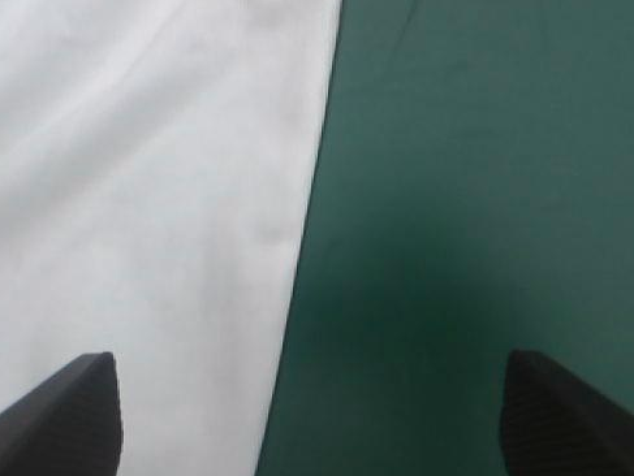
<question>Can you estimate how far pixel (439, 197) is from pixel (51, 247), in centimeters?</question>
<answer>13.7</answer>
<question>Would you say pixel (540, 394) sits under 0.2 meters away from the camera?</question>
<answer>Yes.</answer>
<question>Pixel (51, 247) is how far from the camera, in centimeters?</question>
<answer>22.9</answer>
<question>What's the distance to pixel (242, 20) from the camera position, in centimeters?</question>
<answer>21.8</answer>
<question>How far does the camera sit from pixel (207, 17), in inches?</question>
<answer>8.6</answer>
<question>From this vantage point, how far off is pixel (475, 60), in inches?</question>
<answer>8.4</answer>
